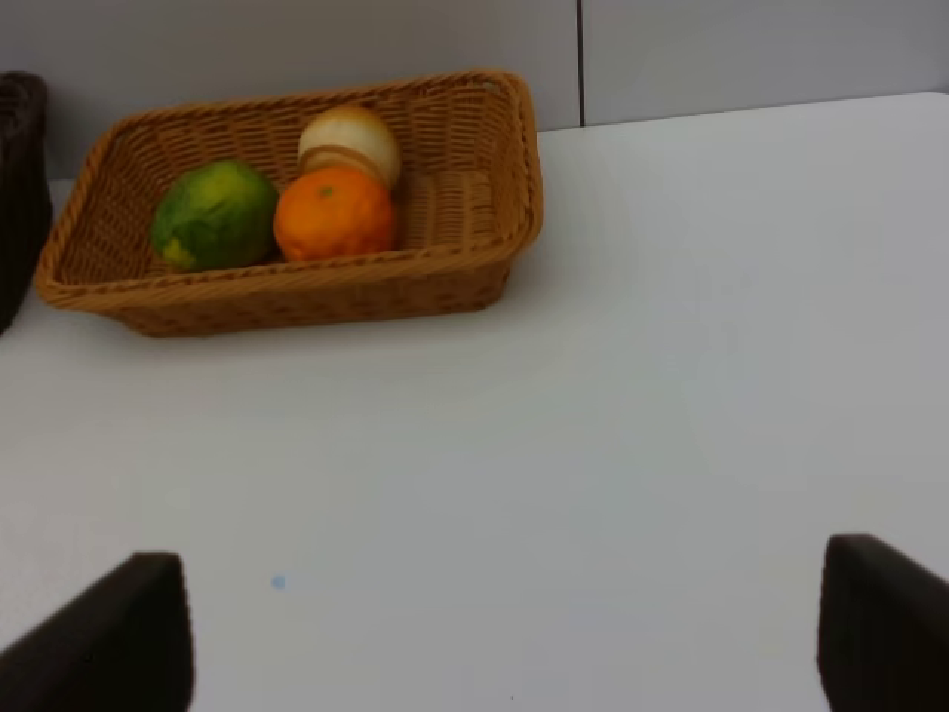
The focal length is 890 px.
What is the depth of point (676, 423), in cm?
47.3
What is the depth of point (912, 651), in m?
0.097
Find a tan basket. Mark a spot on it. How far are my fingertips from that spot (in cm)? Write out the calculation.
Where the fingertips would meet: pixel (506, 591), depth ≈ 12.0 cm
Tan basket: pixel (297, 297), depth ≈ 51.8 cm
Ahead = object depth - fingertip depth = 51.8 - 12.0 = 39.8 cm
Right of the fingertips ≈ -10.5 cm
Down from the fingertips ≈ -6.8 cm
Distance = sqrt(ahead^2 + right^2 + down^2) = sqrt(39.8^2 + (-10.5)^2 + (-6.8)^2) = 41.7 cm
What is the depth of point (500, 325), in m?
0.540
